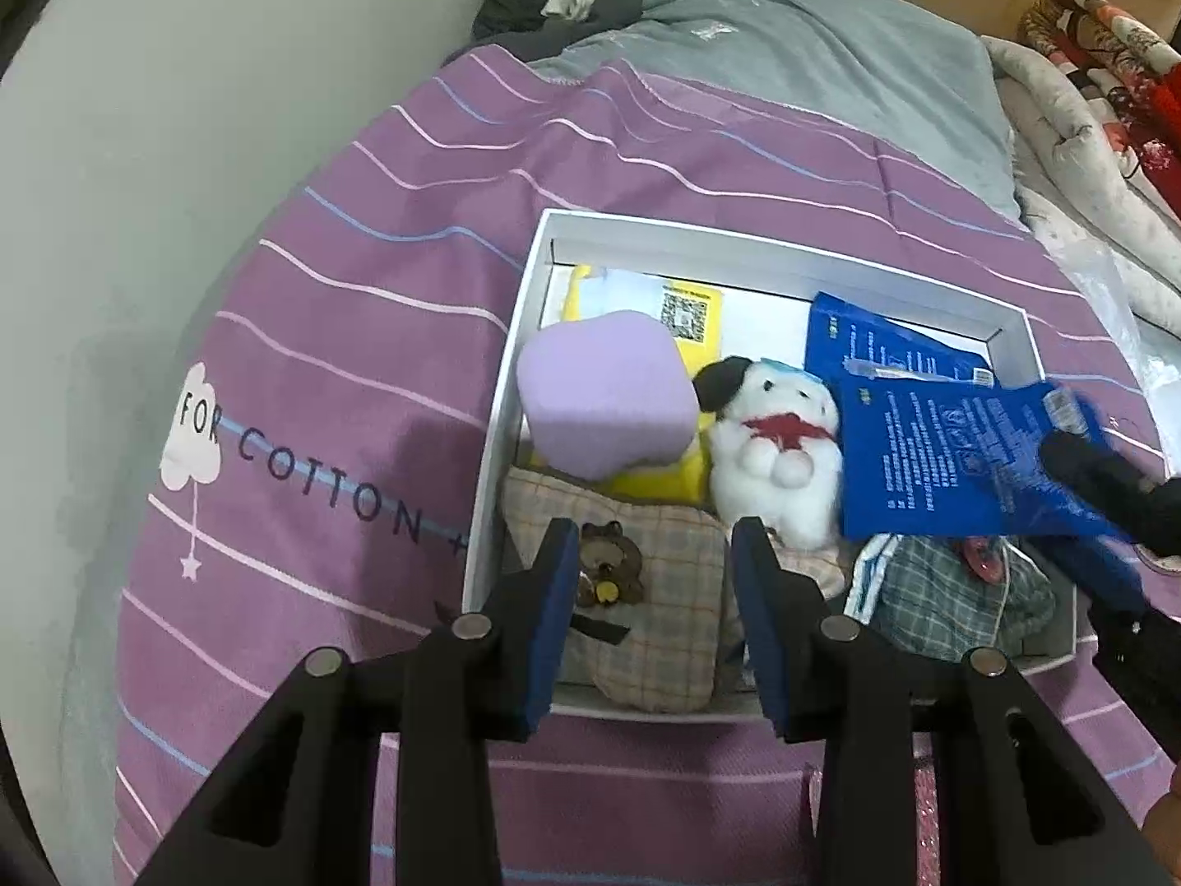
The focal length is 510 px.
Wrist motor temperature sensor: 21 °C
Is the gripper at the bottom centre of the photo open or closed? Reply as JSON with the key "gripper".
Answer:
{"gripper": "open"}
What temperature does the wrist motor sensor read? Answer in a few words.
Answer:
21 °C
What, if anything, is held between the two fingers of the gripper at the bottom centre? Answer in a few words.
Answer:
Nothing, as far as can be seen
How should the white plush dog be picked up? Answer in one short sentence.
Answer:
Grip it gently around its soft body and lift it straight up.
Determine the distance from the beige plaid pouch at [659, 629] to the yellow packet at [687, 477]. Roughly is fine.
Answer:
Approximately 6 cm
